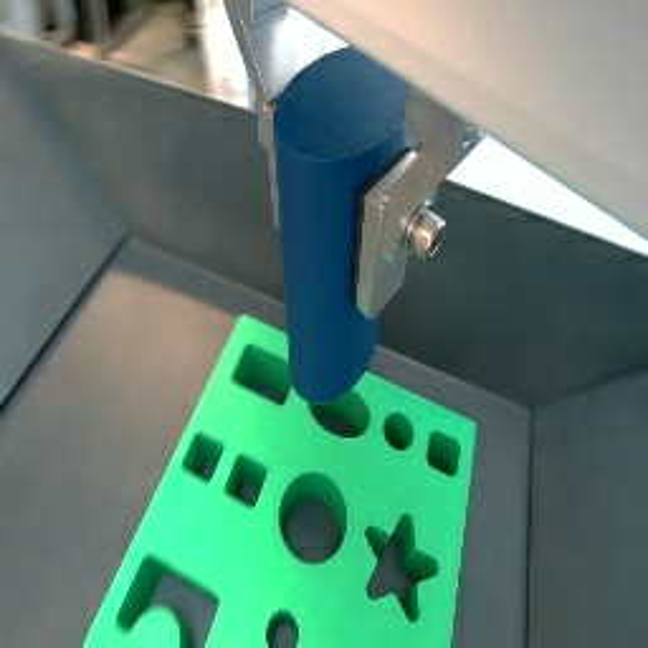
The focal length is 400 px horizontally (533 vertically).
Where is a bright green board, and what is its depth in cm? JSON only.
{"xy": [386, 459], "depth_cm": 32.7}
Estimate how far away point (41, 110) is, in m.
0.437
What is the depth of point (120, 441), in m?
0.372
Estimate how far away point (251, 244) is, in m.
0.432
